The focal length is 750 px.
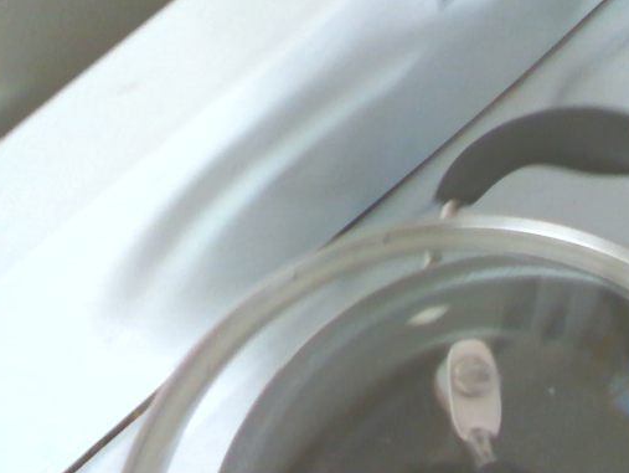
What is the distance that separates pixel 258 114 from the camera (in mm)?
199

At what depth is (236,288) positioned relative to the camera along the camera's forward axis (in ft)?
0.82

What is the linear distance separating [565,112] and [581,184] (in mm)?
98

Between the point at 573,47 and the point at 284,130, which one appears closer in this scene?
the point at 284,130

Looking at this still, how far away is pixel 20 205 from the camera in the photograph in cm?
18.6

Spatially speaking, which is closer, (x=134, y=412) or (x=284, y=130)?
(x=284, y=130)

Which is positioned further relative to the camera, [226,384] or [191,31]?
[226,384]

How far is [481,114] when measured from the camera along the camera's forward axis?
11.31 inches

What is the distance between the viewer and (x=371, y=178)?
0.26m

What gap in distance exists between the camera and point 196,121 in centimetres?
19.1

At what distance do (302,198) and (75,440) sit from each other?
109 mm

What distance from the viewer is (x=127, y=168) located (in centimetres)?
18.8

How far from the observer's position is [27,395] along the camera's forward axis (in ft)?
0.71

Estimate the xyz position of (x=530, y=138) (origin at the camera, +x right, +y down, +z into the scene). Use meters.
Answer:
(0.057, -0.026, 0.196)

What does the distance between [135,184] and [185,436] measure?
0.406ft

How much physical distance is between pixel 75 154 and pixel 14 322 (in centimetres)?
4.5

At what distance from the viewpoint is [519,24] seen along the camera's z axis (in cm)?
25.8

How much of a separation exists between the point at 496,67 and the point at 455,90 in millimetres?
21

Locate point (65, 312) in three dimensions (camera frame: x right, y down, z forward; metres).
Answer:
(-0.065, 0.020, 0.202)

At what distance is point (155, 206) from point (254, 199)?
3.4 centimetres

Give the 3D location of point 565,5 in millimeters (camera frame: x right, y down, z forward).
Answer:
(91, -84, 272)
